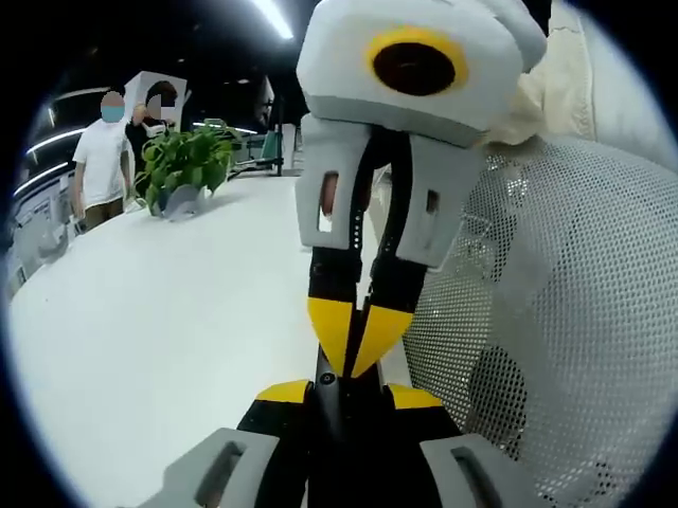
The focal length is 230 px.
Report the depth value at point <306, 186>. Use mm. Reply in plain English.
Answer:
Close to 99 mm.
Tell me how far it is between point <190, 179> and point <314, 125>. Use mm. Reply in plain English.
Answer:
Around 568 mm, point to point.
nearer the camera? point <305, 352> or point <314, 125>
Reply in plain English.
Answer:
Point <314, 125>, I think.
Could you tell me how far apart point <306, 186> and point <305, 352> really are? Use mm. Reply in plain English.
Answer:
It's about 111 mm.
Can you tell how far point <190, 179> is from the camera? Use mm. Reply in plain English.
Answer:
441 mm.
